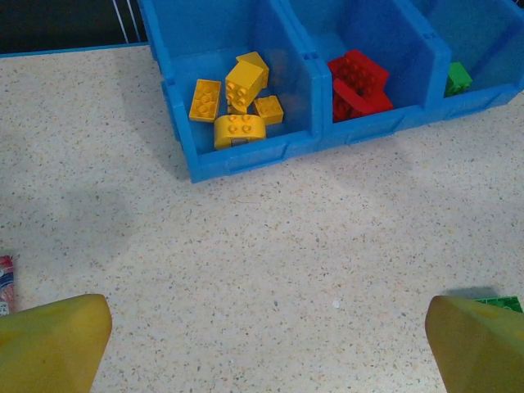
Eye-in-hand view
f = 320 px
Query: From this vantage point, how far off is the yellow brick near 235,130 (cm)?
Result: ~36.8 cm
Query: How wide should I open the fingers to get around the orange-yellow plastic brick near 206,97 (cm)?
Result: ~3.5 cm
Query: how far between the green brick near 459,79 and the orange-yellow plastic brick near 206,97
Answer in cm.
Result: ~35.9 cm
